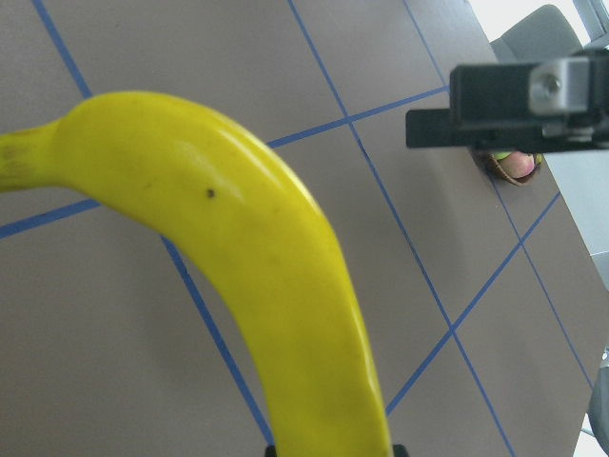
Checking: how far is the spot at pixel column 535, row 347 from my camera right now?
93.5 centimetres
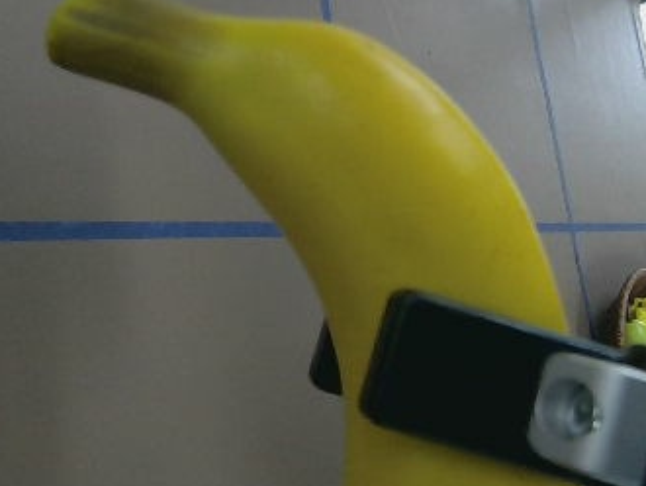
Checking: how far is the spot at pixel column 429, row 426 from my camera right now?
14.1 centimetres
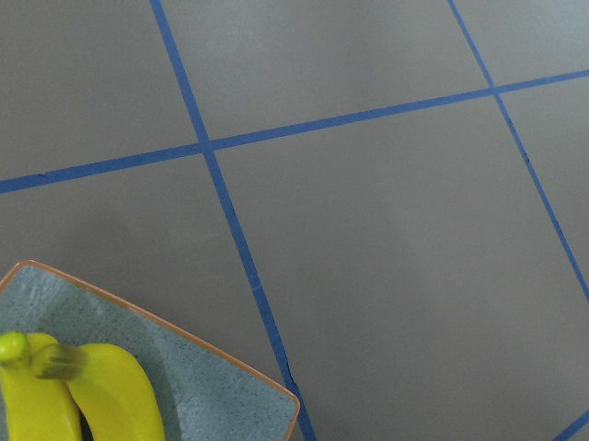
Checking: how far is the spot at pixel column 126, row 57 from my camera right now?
39.0 centimetres
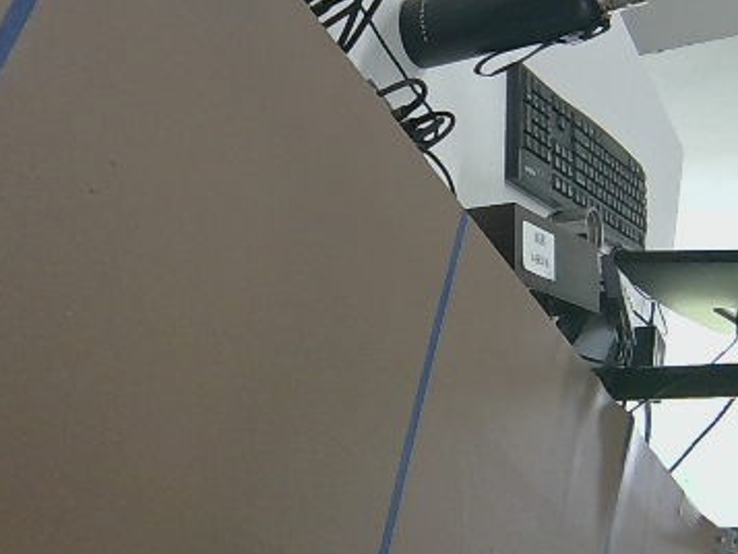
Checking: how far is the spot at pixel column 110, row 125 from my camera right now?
47.6 centimetres
